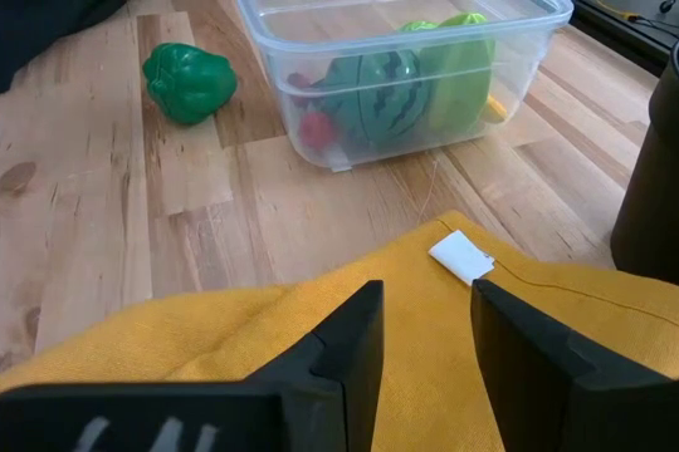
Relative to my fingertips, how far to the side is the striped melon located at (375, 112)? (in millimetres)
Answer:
left: 19 mm
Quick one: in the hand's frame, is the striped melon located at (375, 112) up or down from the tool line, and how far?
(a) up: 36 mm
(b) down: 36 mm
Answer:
a
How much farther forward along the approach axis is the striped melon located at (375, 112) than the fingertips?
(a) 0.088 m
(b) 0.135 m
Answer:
b
